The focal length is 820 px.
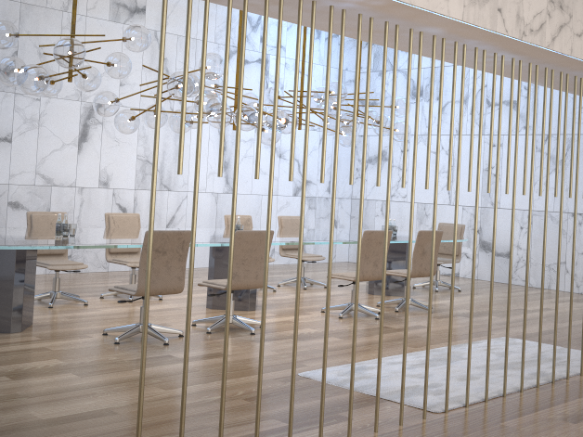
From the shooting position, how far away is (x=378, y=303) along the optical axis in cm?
1027

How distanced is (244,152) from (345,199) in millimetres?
2768

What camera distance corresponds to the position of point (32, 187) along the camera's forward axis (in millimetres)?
11625

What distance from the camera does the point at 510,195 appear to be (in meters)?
13.7

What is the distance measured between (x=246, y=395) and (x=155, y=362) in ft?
3.86

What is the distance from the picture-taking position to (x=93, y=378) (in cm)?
601

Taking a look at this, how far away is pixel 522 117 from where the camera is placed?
532 inches

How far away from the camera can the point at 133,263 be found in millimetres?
9728

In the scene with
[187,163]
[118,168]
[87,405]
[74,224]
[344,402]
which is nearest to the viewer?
[87,405]

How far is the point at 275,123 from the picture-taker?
13.9 feet

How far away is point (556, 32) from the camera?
569cm

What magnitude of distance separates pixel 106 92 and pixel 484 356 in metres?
4.74

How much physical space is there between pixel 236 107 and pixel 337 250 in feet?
22.9

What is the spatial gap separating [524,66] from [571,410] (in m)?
2.65

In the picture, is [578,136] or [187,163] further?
[187,163]

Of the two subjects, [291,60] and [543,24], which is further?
[291,60]

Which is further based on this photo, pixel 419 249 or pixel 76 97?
pixel 76 97

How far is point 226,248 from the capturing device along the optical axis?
9396 millimetres

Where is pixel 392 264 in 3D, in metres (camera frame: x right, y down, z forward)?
(1.39, 0.64, 11.37)

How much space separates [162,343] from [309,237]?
9.58 feet

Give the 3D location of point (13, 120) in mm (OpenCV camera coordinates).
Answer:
(-3794, -1350, 11354)

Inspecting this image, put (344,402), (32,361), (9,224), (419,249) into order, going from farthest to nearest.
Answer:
(9,224), (419,249), (32,361), (344,402)

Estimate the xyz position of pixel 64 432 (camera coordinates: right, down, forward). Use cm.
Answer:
(-126, 119, 473)
